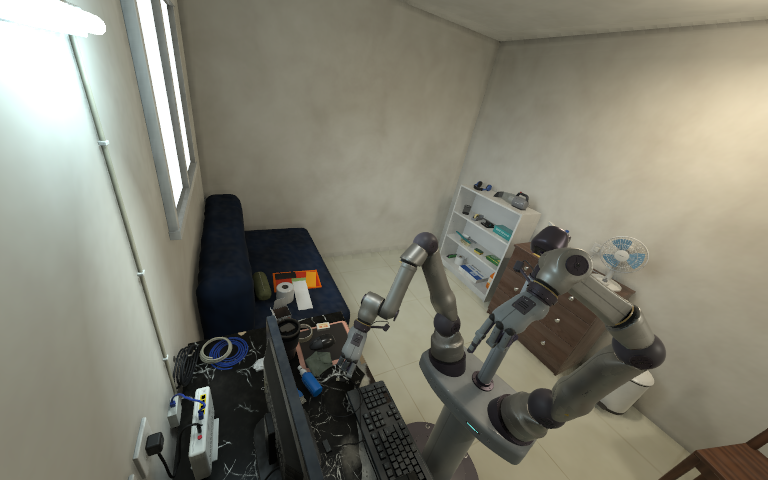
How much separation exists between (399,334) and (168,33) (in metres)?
2.40

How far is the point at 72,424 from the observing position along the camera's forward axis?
1.188 ft

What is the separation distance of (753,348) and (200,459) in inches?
109.97

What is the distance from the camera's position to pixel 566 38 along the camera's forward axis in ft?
7.67

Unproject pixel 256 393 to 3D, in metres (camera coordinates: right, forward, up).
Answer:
(-0.441, 0.940, -0.531)

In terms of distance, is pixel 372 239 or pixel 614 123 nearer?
pixel 614 123

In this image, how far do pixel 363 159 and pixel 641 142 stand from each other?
2250 mm

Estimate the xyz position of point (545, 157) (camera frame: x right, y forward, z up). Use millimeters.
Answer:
(1525, 2569, 779)

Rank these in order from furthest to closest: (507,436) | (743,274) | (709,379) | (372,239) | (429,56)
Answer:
(372,239), (429,56), (709,379), (743,274), (507,436)

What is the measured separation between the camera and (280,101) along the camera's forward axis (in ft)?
7.37

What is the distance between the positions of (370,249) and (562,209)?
209.2 centimetres

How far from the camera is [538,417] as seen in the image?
854 mm

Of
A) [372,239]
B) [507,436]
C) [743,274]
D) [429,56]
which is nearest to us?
[507,436]

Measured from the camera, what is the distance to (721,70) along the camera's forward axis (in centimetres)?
162.7

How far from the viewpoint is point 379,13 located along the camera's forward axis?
226.1 cm

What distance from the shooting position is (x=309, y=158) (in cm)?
257.4

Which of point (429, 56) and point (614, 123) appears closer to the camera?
point (614, 123)

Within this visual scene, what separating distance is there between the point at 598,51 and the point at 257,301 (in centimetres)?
317.9

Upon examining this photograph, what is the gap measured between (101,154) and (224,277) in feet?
3.28

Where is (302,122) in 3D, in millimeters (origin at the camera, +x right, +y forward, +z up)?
(-718, 2397, 1035)

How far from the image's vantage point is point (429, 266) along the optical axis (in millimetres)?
1018

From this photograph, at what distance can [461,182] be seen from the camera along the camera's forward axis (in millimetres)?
3527

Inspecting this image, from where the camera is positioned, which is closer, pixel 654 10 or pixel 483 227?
pixel 654 10
